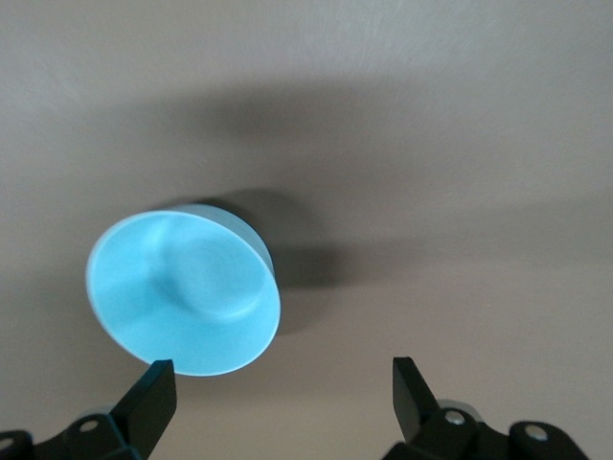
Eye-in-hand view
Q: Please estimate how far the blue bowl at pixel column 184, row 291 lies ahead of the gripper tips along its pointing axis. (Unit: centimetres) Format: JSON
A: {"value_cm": 11.9}
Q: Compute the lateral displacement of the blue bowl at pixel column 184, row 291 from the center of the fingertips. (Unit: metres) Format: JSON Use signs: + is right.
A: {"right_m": -0.083}
